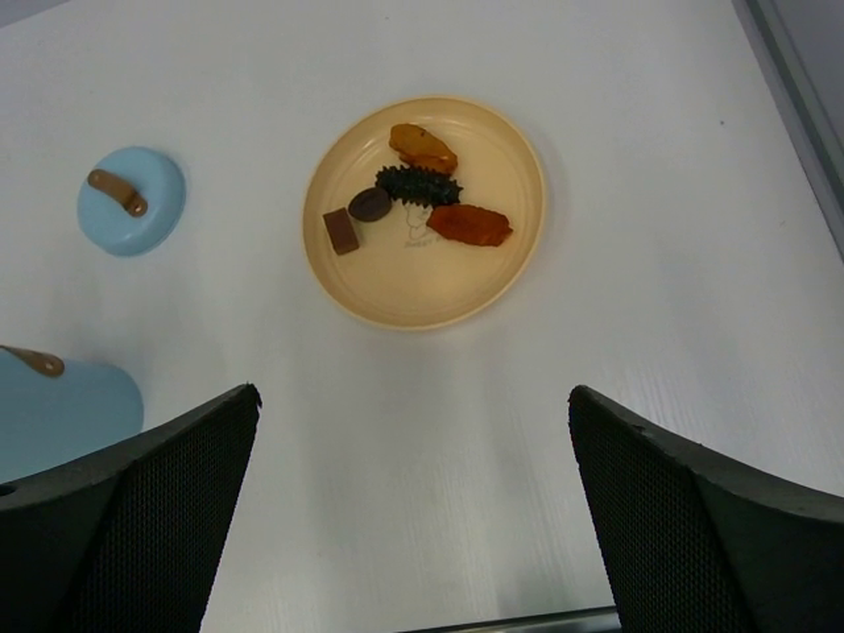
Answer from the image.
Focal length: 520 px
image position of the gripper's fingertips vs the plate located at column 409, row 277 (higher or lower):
lower
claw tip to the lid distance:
44.0 cm
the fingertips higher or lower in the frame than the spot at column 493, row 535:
higher
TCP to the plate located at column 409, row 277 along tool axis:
21.9 cm
